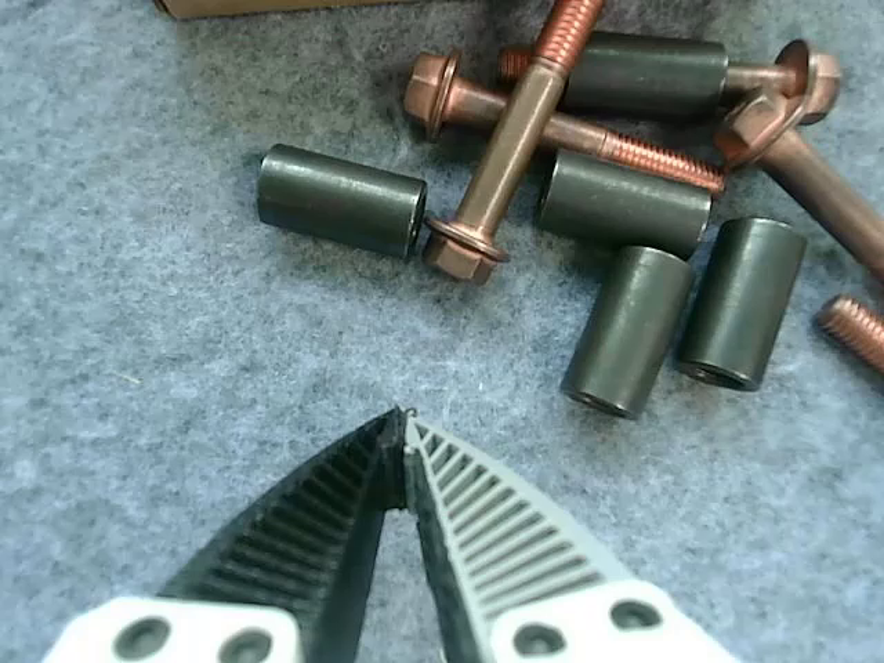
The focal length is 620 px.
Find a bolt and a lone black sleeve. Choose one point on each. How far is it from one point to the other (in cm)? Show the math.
Bolt: at (514, 137), depth ≈ 12.8 cm
Lone black sleeve: at (341, 202), depth ≈ 12.8 cm
Difference in the image plane ≈ 3.8 cm
Depth difference = 12.8 - 12.8 = 0.0 cm
Distance = √(difference in the image plane² + depth difference²) = √(3.8² + 0.0²) = 3.8 cm
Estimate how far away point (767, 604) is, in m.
0.13
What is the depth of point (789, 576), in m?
0.13
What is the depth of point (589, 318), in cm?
13.1
